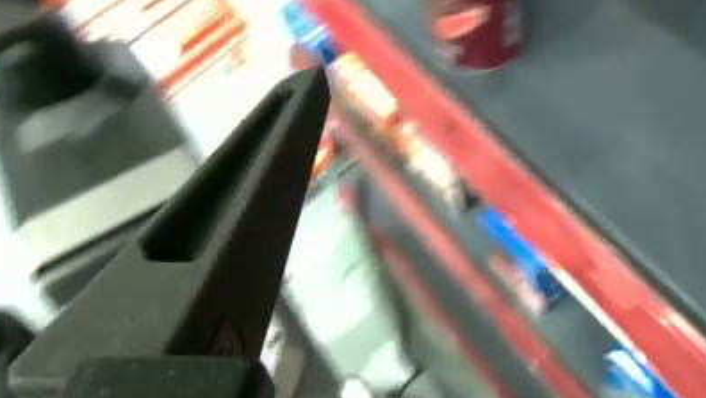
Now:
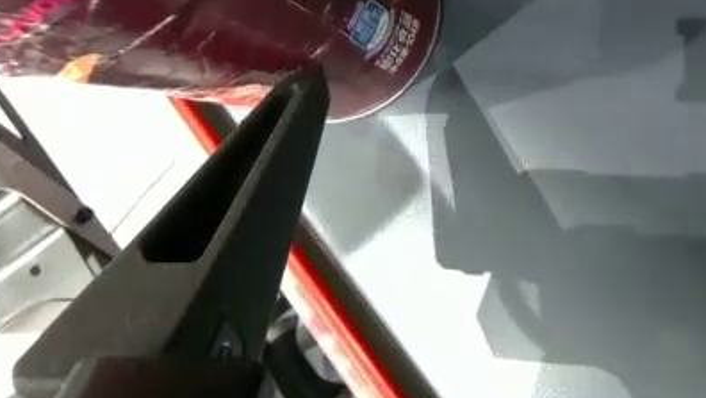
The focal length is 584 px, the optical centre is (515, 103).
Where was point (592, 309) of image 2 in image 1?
[594, 106]
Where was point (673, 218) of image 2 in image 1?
[627, 70]
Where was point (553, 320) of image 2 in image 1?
[576, 112]
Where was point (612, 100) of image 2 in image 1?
[597, 30]
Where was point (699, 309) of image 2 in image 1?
[642, 102]
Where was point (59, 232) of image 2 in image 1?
hidden
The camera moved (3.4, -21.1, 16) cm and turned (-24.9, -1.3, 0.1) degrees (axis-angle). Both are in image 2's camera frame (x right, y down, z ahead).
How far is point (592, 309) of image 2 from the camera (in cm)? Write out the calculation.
Same point in image 1: (594, 106)
Lens distortion: small
Corrected for the turn = (594, 106) rotated by (24.9, 1.3, -0.1) degrees = (616, -165)
Disparity in y = -165 - 309 = -474 px
Pixels from centre = -165 - 103 = -268 px
Depth = (focal length · move down - pixels from centre · move ahead) / disparity = (584 · (-21.1) - (-268) · 16) / (-474) = (-12322.4 - (-4288)) / (-474) = -8034.4 / (-474) = 17.0 cm
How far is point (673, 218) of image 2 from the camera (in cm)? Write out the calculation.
Same point in image 1: (627, 70)
Lens distortion: small
Corrected for the turn = (627, 70) rotated by (24.9, 1.3, -0.1) degrees = (657, -210)
Disparity in y = -210 - 218 = -428 px
Pixels from centre = -210 - 103 = -313 px
Depth = (focal length · move down - pixels from centre · move ahead) / disparity = (584 · (-21.1) - (-313) · 16) / (-428) = (-12322.4 - (-5008)) / (-428) = -7314.4 / (-428) = 17.1 cm
